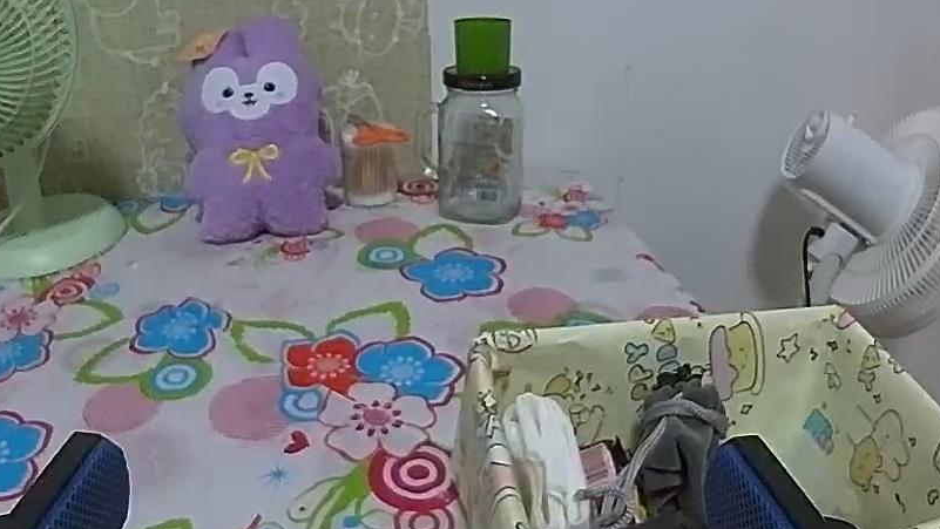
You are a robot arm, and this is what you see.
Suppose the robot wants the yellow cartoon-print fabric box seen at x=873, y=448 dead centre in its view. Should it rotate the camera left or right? right
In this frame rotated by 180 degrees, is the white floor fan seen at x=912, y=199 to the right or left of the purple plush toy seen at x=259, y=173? left
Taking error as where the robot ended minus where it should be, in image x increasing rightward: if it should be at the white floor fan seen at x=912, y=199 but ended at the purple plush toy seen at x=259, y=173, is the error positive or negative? negative
